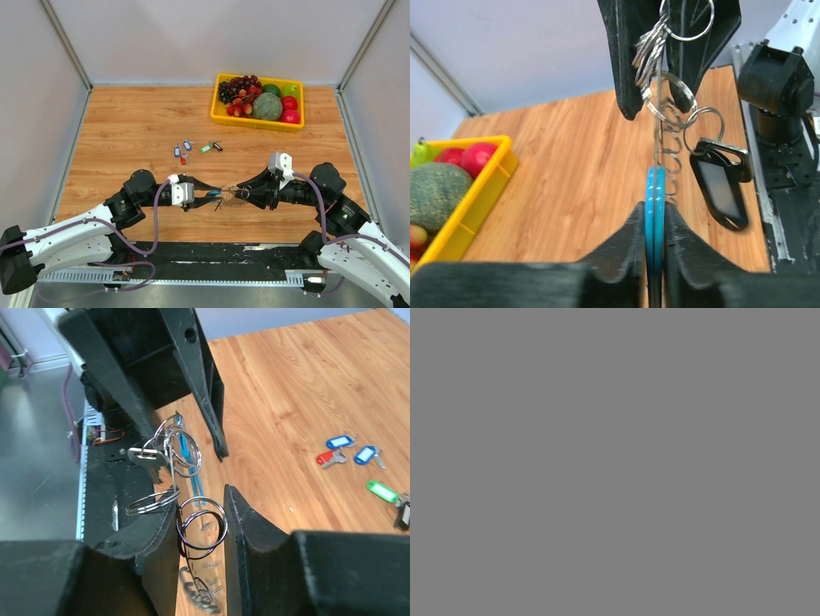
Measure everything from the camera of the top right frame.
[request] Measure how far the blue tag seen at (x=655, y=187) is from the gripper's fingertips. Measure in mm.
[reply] 32 mm
